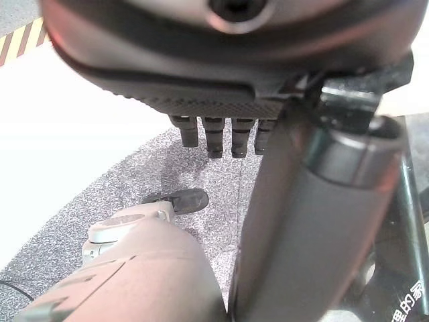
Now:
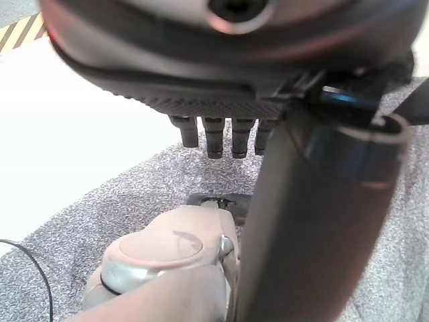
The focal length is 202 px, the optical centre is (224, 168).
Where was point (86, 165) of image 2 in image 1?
[40, 196]
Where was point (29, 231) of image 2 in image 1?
[3, 266]
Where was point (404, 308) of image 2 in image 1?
hidden
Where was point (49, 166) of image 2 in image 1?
[4, 204]
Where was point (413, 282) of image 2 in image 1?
hidden
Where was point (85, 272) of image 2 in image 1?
hidden
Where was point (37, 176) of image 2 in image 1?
out of view
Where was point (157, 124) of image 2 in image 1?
[98, 147]
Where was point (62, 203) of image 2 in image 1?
[27, 234]
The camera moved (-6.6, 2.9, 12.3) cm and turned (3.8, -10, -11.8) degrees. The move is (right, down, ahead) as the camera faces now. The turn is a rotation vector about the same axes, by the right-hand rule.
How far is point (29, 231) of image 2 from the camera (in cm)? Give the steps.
In image 1: (3, 266)
Lens distortion: too large to triangulate
Depth ≈ 46.2 cm
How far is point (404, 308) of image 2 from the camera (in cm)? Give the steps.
In image 1: hidden, so can't triangulate
Depth ≈ 48.2 cm
